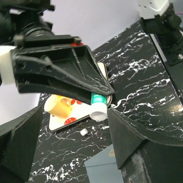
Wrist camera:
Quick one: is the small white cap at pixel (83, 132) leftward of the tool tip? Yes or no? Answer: no
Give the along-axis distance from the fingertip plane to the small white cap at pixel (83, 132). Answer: 16.7 cm
